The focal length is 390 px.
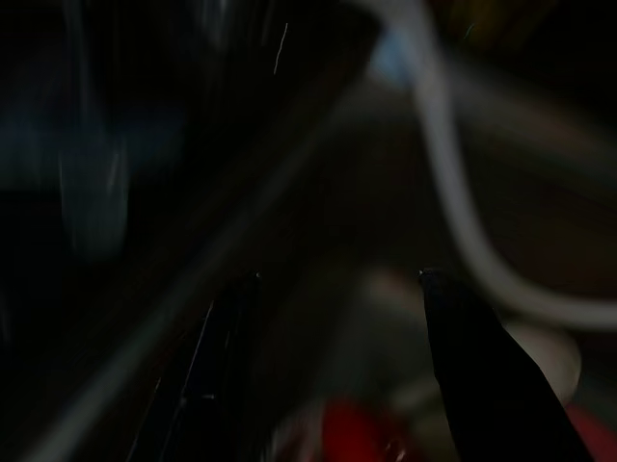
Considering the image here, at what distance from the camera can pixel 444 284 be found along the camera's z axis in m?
0.097

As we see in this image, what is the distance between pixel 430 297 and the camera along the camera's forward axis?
9.4cm
